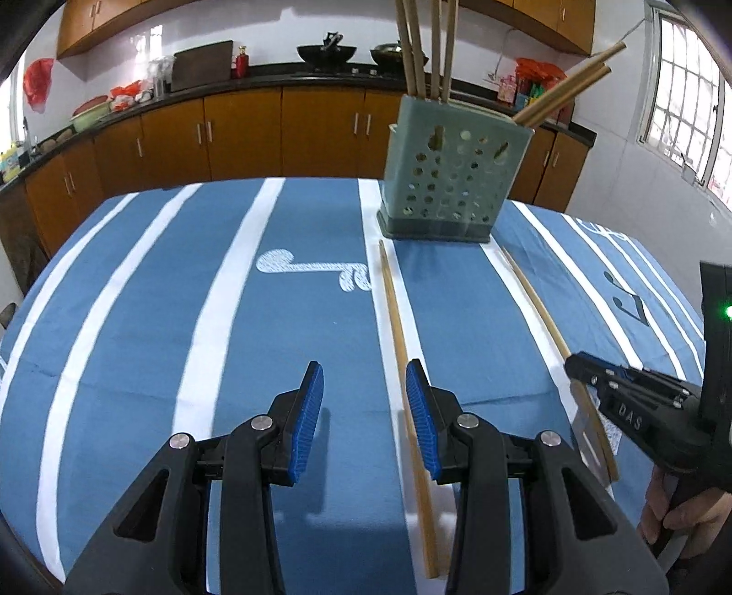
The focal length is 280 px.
- Nearer to camera: the spot at pixel (233, 238), or the spot at pixel (341, 414)? Reply in plain English.
- The spot at pixel (341, 414), I think.
- is the spot at pixel (352, 520) more distant from the lens than the spot at pixel (294, 205)
(Y/N)
- N
- Depth of the spot at pixel (498, 301) from the viewer? Reply in plain English.
- About 233 mm.
- What is the direct line distance between the spot at pixel (352, 520) and the spot at pixel (233, 238)? Reply in plain English.
- Approximately 259 mm.
- What's the spatial distance between the spot at pixel (498, 301) and the spot at pixel (341, 414)? Reply in plain English.
- Looks like 168 mm.
- Tell which is farther away: the spot at pixel (190, 301) or the spot at pixel (173, 160). Reply in plain English.
- The spot at pixel (173, 160).
- Any idea how far the spot at pixel (190, 301) is from the spot at pixel (294, 205)? Reply in plain English.
- 172 mm
